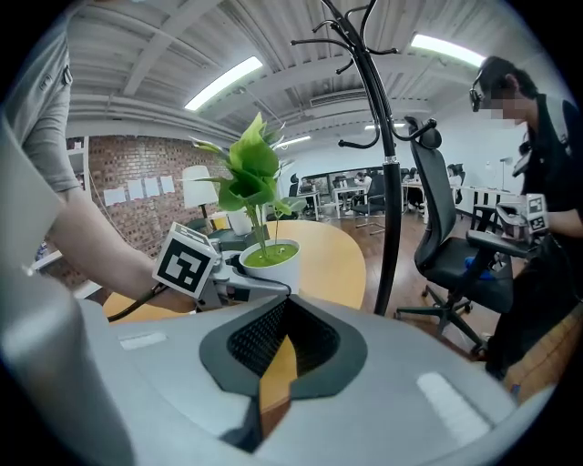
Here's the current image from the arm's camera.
### Is the separation between pixel 281,103 and the camera under 3.3 feet? Return a boolean.
false

### How far off is pixel 307,273 from whoever took this picture, in feet?
1

### Checking: how far is pixel 378,263 from my camera right now, in feet?
5

### Estimate the camera's range to pixel 334,217. [feet]
12

### Ranking pixel 339,238 and pixel 392,238 by distance from the camera, which comes out farther?
pixel 339,238

### Camera distance of pixel 311,140, in feet?
14

